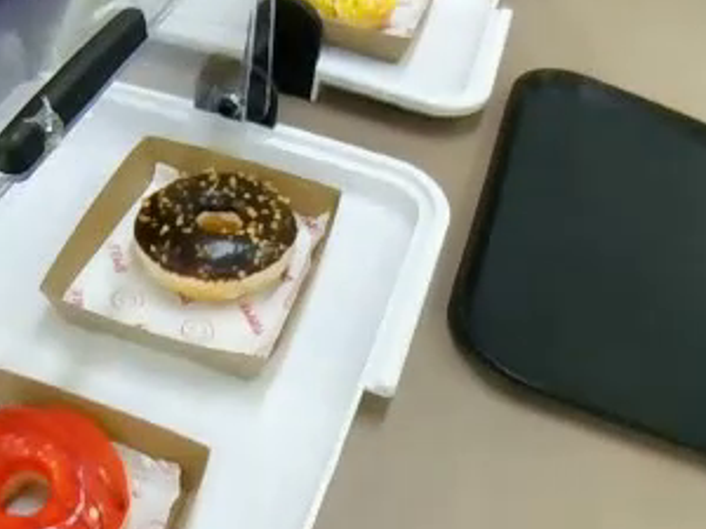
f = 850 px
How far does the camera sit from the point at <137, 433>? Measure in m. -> Somewhere near 0.386 m.
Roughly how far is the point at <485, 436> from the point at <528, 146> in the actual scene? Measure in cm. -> Just about 26.9 cm.
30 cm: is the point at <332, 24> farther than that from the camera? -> Yes
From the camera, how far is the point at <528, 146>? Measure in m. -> Looks like 0.642 m.
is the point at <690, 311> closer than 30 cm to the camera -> No
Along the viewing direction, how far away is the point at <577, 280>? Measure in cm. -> It's about 55.0 cm away.
